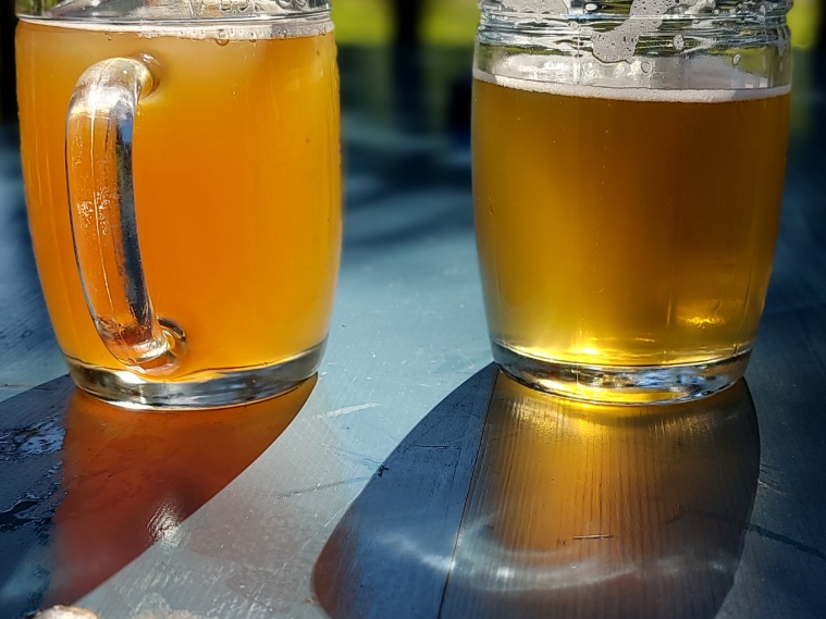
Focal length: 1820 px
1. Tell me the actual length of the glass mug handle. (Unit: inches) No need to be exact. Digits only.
3
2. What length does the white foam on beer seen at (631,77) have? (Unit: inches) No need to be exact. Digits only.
3
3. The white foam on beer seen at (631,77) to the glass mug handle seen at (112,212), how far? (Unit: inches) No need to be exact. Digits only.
5
